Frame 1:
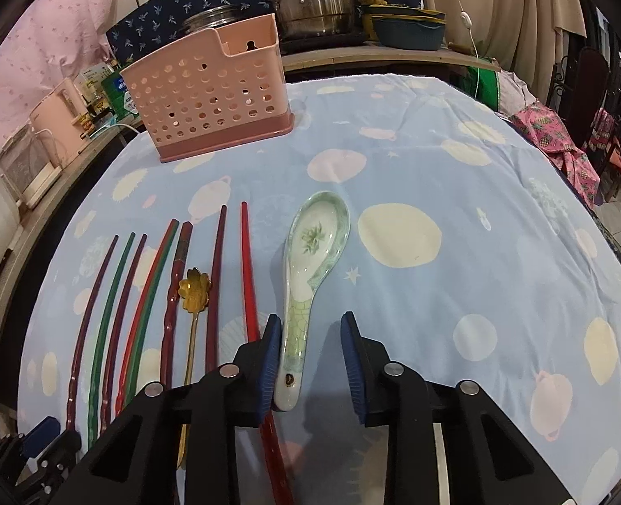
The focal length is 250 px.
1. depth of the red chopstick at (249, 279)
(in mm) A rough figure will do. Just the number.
146
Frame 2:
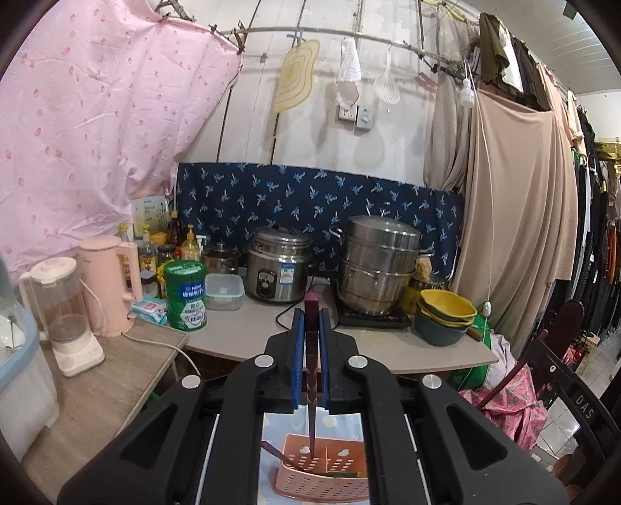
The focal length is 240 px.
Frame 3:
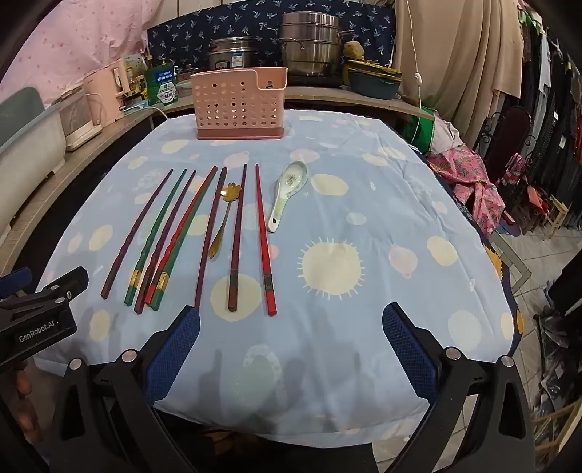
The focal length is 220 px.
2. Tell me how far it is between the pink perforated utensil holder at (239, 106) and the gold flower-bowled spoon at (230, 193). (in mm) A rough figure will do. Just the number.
211
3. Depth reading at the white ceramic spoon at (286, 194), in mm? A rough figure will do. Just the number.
285
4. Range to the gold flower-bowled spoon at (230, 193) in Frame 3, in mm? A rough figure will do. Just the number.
281
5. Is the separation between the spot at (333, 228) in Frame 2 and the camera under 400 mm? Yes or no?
no
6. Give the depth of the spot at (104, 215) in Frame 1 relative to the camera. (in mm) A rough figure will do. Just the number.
239
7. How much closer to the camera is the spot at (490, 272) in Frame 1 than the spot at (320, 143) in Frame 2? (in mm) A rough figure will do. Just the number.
975
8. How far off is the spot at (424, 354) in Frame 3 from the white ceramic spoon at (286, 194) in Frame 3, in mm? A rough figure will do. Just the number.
249
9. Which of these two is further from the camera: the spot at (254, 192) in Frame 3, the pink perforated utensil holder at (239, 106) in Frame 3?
pink perforated utensil holder at (239, 106) in Frame 3
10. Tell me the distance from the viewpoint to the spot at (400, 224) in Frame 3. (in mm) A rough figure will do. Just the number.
259
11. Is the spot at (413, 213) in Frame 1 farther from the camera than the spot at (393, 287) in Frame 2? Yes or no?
no
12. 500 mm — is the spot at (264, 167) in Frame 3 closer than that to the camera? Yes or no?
yes
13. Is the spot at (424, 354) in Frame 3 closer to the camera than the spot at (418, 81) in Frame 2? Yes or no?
yes
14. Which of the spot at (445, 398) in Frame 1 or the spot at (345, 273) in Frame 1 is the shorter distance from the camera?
spot at (445, 398) in Frame 1
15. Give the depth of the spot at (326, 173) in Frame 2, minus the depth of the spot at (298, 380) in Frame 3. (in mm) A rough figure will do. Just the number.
878
